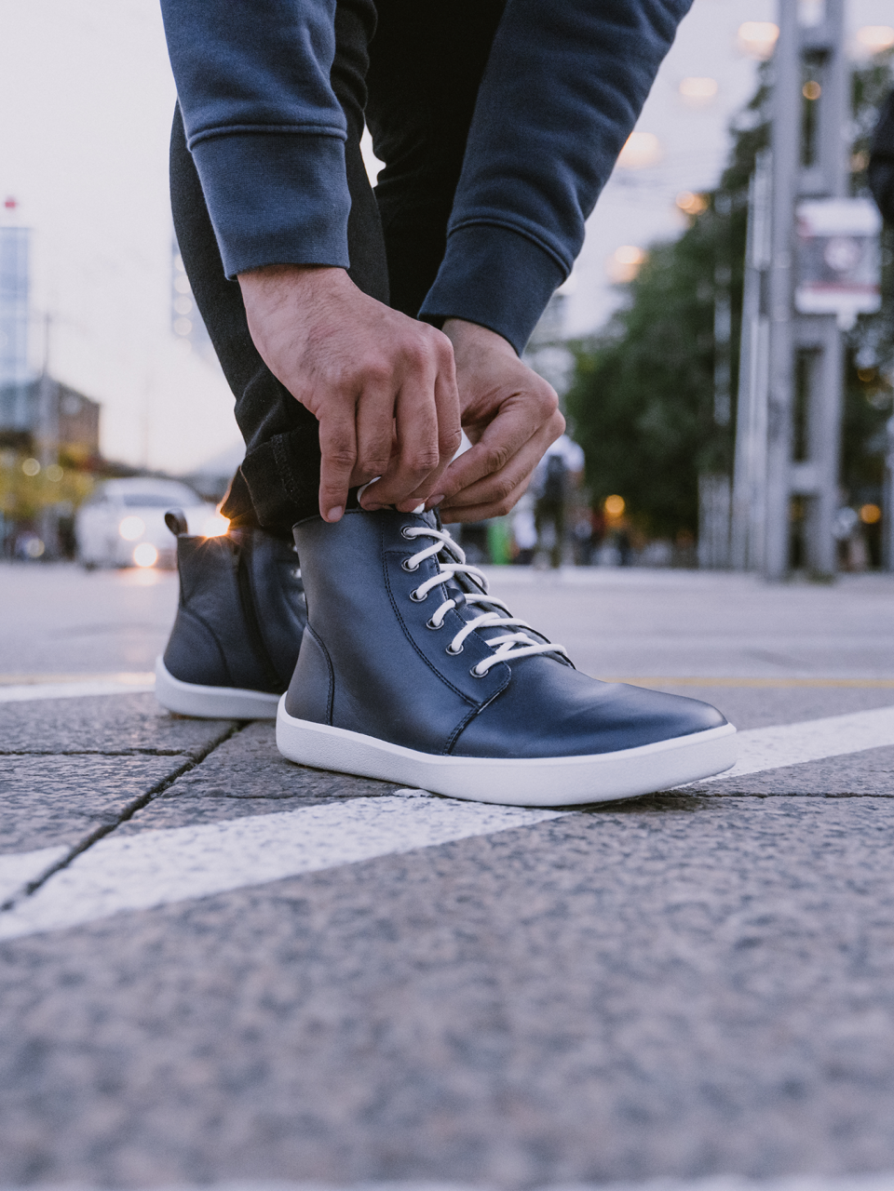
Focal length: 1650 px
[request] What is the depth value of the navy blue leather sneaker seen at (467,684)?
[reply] Around 105.1 cm.
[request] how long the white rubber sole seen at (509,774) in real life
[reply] 26.9 cm or so.
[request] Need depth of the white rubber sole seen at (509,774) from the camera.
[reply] It's about 99.7 cm away.
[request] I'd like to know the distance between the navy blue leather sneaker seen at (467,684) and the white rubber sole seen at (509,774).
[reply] Approximately 7.9 cm.
